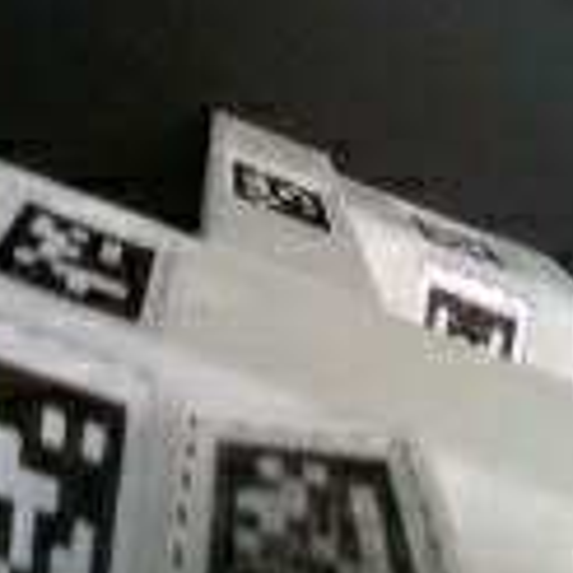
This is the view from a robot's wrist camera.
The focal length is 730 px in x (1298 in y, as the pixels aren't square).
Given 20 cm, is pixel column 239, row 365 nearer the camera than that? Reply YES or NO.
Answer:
YES
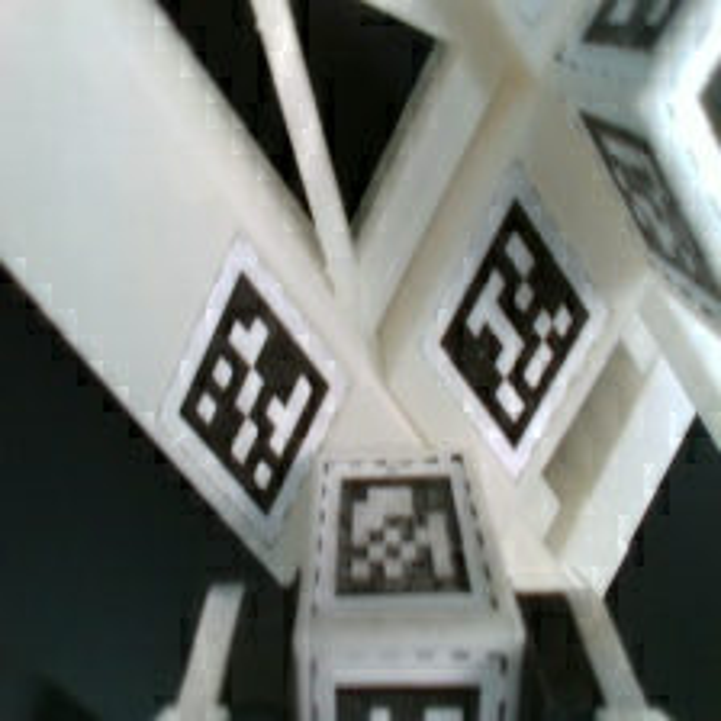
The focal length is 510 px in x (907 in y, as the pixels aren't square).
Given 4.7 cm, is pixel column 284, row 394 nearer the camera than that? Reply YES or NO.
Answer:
NO
